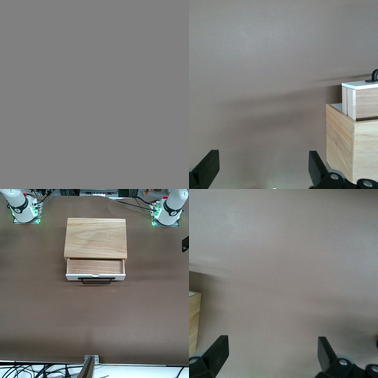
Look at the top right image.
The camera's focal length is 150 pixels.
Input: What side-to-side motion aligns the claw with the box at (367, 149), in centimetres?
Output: 27.0 centimeters to the right
